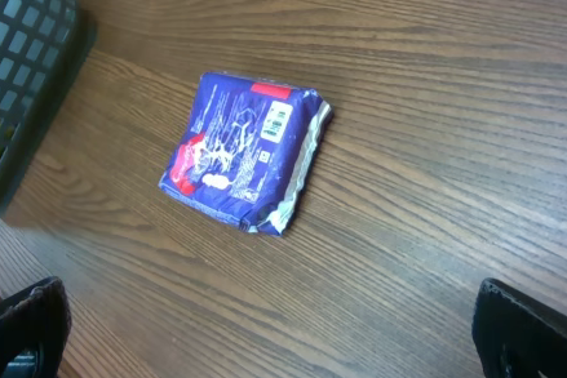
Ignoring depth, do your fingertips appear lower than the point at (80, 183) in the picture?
Yes.
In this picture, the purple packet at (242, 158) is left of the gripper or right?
Left.
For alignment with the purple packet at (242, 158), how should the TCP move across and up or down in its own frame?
Left by 2.4 centimeters, down by 8.5 centimeters.
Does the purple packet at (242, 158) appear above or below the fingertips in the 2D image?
Above.
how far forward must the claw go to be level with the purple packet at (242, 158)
24.9 centimeters.
